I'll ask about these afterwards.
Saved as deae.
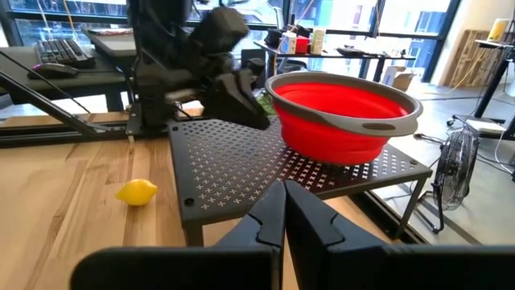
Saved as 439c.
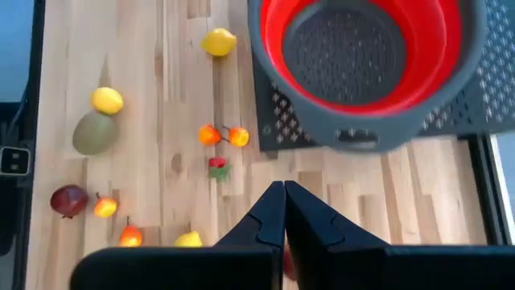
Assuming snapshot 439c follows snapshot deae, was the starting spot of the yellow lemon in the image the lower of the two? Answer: yes
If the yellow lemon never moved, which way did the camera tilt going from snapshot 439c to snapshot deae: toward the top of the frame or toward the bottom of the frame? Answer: toward the top of the frame
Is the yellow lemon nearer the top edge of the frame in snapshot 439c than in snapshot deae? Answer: yes
